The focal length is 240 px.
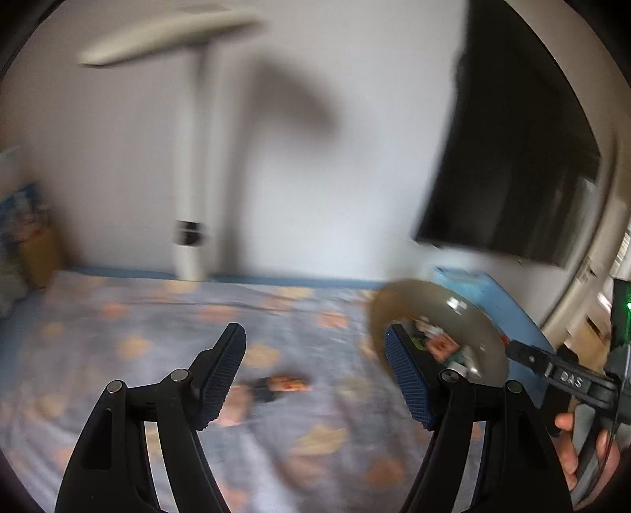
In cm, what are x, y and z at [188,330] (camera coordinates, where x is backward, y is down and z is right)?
(-29.7, 9.5, -17.3)

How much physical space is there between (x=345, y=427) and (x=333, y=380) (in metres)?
0.070

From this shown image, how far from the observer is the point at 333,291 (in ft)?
1.457

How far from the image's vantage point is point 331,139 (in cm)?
34.3

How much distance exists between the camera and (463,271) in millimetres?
555

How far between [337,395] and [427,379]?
0.250 metres

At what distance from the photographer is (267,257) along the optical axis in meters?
0.440

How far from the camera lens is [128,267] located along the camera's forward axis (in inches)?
15.06

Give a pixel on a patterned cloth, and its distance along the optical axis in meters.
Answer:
[118, 336], 0.261 meters

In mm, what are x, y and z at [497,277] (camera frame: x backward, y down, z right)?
(-627, 47, 612)

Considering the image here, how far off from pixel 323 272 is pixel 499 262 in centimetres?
57.2

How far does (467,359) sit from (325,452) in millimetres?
261

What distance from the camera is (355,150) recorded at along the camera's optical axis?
35.9cm

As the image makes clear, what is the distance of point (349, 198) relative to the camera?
406 millimetres

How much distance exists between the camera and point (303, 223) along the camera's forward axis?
41.7 cm

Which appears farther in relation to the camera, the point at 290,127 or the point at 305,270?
the point at 305,270

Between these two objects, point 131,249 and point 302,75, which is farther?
point 131,249

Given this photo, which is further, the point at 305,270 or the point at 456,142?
the point at 305,270
